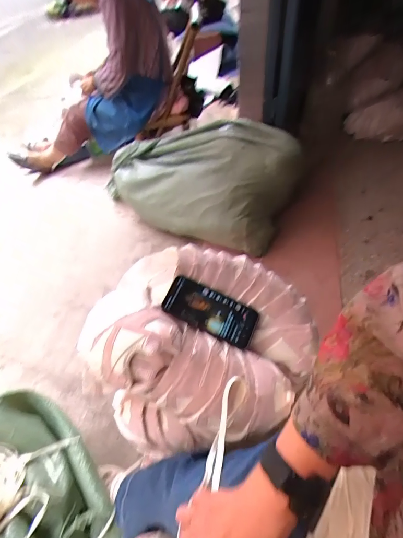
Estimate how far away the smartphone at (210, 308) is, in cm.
56.9
